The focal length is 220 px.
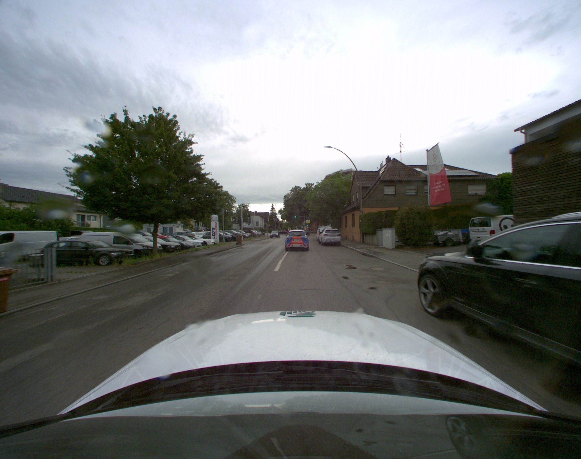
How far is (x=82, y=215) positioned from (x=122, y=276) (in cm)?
4365

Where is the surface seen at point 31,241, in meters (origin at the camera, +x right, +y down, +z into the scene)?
(-17.08, 0.85, 14.11)

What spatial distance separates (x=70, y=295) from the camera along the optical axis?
583 centimetres

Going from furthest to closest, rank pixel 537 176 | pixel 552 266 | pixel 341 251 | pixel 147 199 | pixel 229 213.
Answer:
pixel 229 213 → pixel 341 251 → pixel 147 199 → pixel 537 176 → pixel 552 266

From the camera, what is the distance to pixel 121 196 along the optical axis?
1047 cm

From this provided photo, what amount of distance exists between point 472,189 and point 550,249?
25901mm

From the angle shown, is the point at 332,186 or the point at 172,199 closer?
the point at 172,199

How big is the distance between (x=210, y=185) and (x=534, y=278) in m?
15.0

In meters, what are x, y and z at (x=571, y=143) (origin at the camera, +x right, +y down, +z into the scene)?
(6.88, -2.08, 5.39)

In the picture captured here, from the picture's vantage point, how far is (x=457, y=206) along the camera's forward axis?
2233cm

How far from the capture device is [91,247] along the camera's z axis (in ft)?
37.4

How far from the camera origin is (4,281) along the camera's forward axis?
4.55 m

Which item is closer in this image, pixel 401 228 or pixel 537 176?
pixel 537 176

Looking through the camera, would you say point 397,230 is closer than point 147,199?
No

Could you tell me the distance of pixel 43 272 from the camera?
693 cm

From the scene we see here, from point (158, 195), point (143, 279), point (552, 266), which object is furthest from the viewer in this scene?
point (158, 195)

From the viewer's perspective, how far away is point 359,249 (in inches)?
627

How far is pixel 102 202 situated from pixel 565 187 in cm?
1657

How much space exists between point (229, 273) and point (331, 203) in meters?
25.6

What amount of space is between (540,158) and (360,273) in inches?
233

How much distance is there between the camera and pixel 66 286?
6.58 meters

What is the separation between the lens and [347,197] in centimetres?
3250

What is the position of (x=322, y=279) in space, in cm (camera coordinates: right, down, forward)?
(85, 153, 653)
